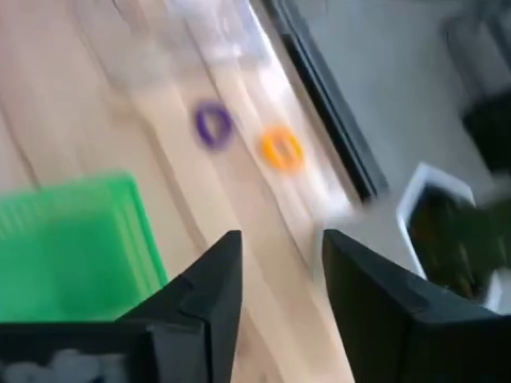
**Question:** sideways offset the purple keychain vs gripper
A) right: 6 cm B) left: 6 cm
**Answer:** B

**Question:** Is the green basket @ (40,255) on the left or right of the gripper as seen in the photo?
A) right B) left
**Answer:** B

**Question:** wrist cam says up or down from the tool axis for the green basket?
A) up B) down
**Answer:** B

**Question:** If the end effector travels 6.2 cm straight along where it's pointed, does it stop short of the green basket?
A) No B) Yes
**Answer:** B

